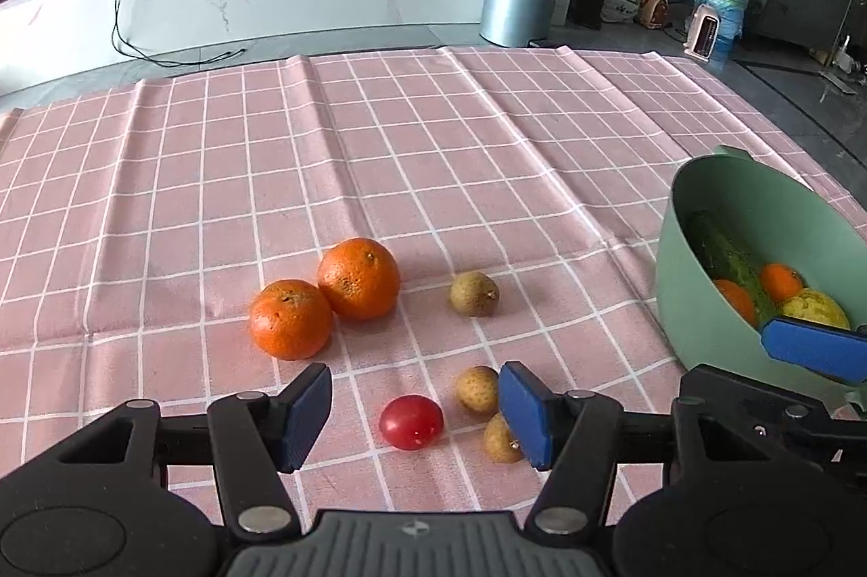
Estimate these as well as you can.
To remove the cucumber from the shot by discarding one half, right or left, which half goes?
right

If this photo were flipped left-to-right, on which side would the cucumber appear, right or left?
left

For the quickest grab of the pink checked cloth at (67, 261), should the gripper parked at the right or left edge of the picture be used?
left

